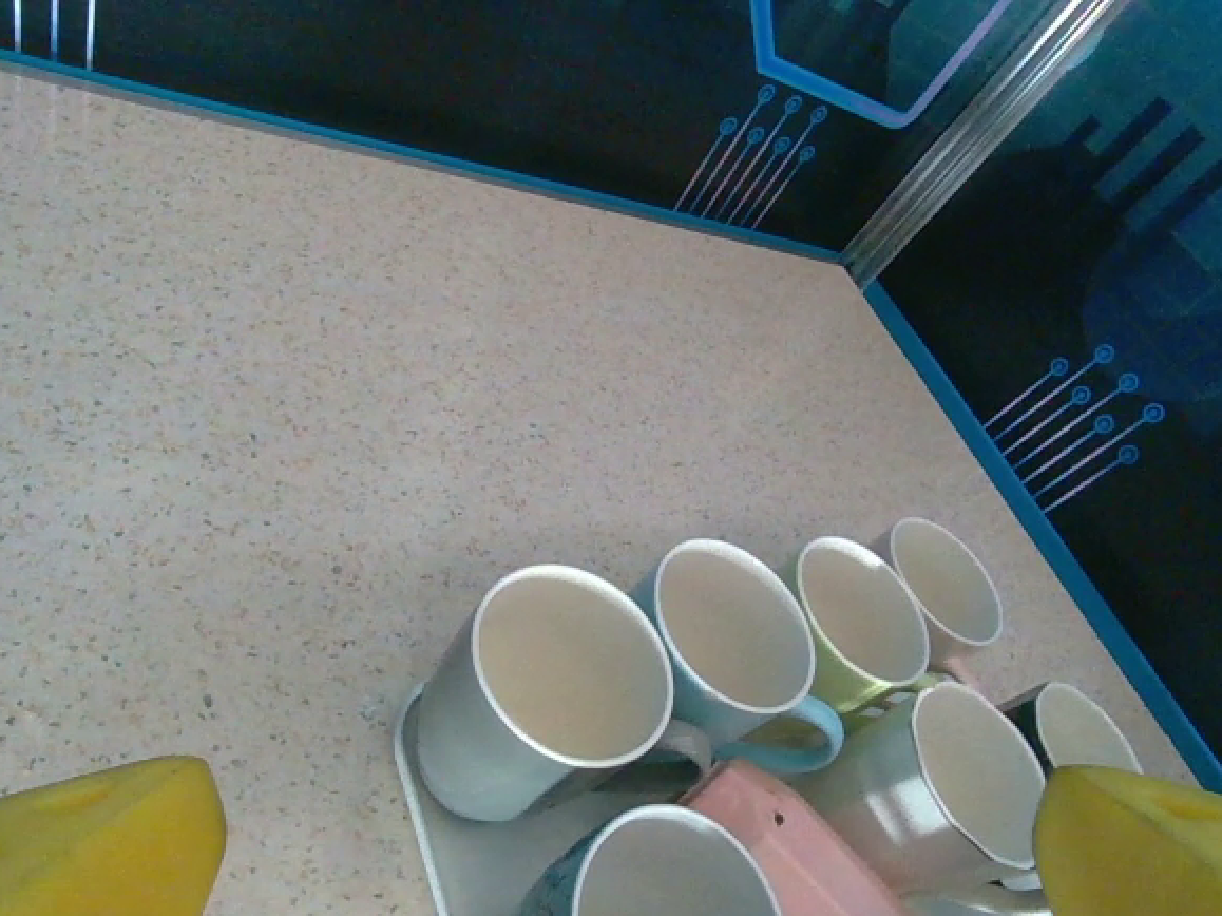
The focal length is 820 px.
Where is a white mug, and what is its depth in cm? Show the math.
Position in the image: (551, 695)
Edge pixels: (418, 718), (666, 656)
Size in the image = √((666 − 418)² + (718 − 656)²) = 256 px
Physical size ≈ 9.9 cm
Depth = focal length × physical size ÷ size in the image = 820 × 9.9 ÷ 256 = 31.7 cm
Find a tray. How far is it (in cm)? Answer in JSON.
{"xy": [484, 866], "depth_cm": 33.9}
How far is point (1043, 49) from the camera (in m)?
0.790
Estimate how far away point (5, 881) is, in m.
0.065
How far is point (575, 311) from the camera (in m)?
0.615
